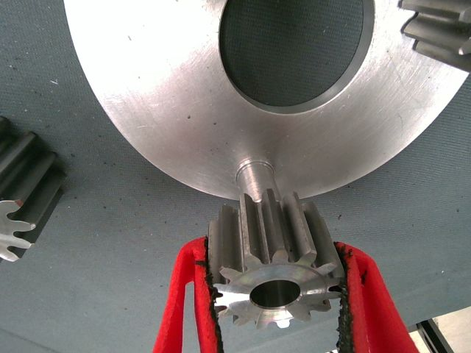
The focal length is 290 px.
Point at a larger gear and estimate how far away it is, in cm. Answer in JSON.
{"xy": [277, 270], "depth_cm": 7.8}
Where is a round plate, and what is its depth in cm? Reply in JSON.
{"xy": [149, 55], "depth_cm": 9.1}
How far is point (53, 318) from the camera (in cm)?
18.1
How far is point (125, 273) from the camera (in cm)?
16.4
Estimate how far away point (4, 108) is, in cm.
10.1
